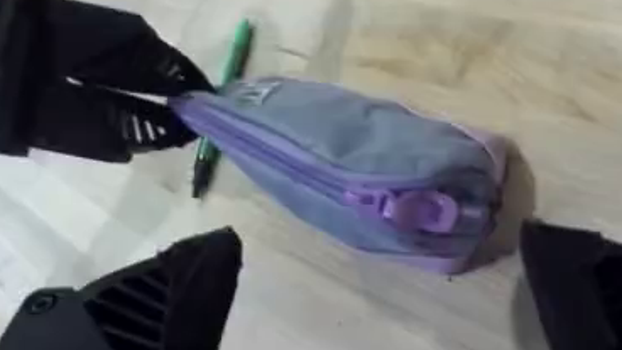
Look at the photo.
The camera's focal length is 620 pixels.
Operator: please estimate depth for the spot at pixel (284, 239)
Robot: Around 42.5 cm.
Operator: Along the viewing direction, how far away is the slim green pen at (239, 49)?
Robot: Around 49.5 cm.
Operator: How far away from the viewer does the long lilac fabric pouch at (335, 163) sit?
Robot: Around 28.6 cm.
Operator: which one closer to camera, the spot at pixel (619, 175) or the spot at pixel (254, 75)?
Robot: The spot at pixel (619, 175).
Operator: Which one is more in the foreground, the spot at pixel (218, 107) or the spot at pixel (142, 169)?
Robot: The spot at pixel (218, 107).
Operator: What's the length of the vector from the slim green pen at (239, 49) to the long lilac fabric pouch at (335, 163)?
Robot: Around 23.8 cm.
